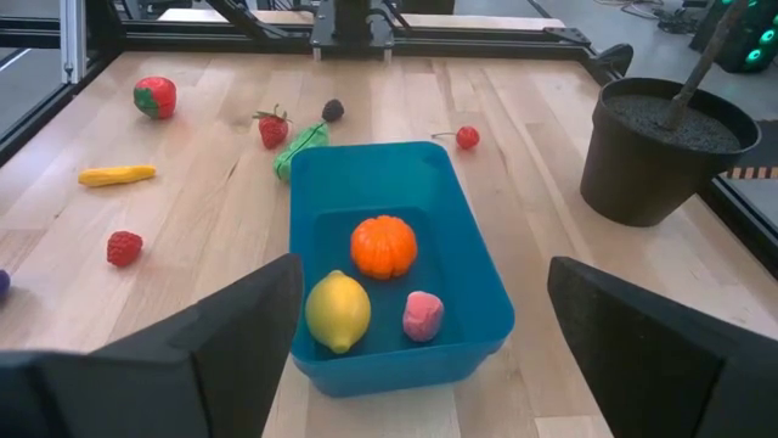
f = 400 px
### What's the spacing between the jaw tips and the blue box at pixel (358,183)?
25.3 centimeters

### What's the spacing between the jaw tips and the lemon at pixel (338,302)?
15.3 centimeters

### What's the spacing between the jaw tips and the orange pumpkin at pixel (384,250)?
18.8 centimeters

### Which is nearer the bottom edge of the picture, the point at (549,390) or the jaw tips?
the point at (549,390)

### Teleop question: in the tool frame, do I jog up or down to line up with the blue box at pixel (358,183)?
down

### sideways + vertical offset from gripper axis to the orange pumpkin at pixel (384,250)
left: 1.2 centimeters and down: 7.1 centimeters

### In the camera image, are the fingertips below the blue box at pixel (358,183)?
yes

